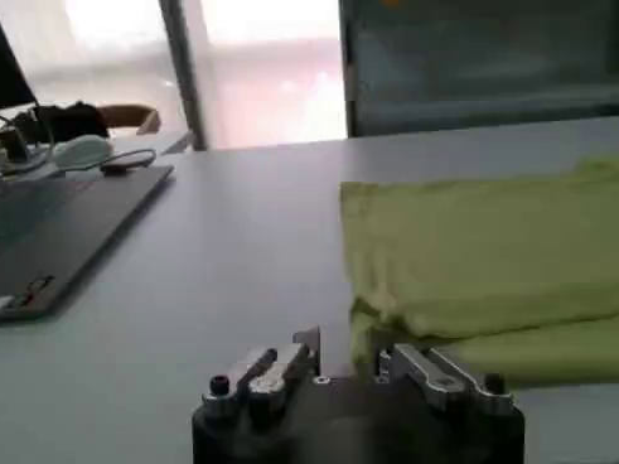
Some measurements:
Work out how far point (371, 88) is from the camera's viewpoint. 1.50 m
Work out how much farther point (395, 104) lies from the camera than the T-shirt at (520, 264) does. 0.94 m
depth from camera for point (324, 87) 1.74 m
When you look at this picture and think about how far things are from the camera, which would you say is nearer, point (116, 66) or point (313, 241)? Point (313, 241)
